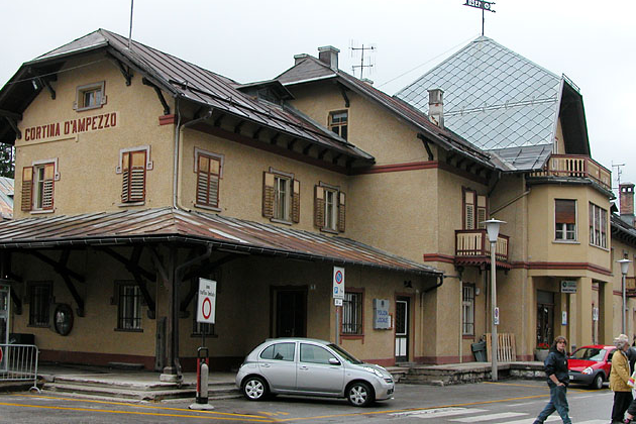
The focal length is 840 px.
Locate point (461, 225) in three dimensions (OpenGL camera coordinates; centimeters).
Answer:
(532, -50, -3089)

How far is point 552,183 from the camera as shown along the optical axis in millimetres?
32707

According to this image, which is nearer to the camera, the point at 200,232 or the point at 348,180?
the point at 200,232

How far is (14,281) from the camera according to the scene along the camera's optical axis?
2577 cm

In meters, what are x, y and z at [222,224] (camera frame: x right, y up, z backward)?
(-2.55, -0.34, -22.47)

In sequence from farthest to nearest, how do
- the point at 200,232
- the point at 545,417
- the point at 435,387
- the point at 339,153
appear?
1. the point at 339,153
2. the point at 435,387
3. the point at 200,232
4. the point at 545,417

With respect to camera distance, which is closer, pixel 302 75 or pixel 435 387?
pixel 435 387

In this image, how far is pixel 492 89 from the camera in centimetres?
3730

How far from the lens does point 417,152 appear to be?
2957 centimetres

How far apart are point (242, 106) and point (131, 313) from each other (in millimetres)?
6977

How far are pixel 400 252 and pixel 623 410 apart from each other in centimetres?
1476

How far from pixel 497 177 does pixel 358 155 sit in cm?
678

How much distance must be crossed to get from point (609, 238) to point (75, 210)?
73.9 ft

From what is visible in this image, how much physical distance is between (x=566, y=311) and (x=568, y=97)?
30.8 feet

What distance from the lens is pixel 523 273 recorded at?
32.7m

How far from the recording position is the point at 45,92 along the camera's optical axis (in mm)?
26555

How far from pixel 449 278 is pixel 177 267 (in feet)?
42.7

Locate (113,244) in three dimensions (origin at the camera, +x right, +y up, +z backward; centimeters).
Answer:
(-472, -76, -1949)

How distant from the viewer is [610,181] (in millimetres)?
36089

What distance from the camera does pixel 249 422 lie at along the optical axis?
14.6 meters

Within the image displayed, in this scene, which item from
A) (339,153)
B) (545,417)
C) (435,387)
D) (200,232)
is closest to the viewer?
(545,417)

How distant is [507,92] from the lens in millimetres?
36633

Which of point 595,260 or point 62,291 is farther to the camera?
point 595,260
